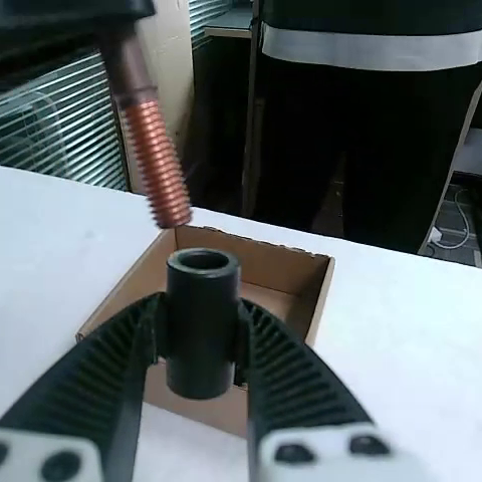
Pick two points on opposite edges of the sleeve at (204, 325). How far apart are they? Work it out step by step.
True size ≈ 4.5 cm
Opposite edges: (200, 400), (209, 249)
Size in pixels = √((209 − 200)² + (400 − 249)²) = 151 px
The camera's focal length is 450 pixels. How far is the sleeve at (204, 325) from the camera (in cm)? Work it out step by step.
Depth = focal length × true size / size in pixels = 450 × 4.5 / 151 = 13.4 cm
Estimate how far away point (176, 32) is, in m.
1.226
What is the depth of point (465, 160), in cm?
166.3
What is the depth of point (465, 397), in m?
0.332
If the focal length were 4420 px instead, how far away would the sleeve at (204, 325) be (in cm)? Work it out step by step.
Depth = focal length × true size / size in pixels = 4420 × 4.5 / 151 = 131.7 cm
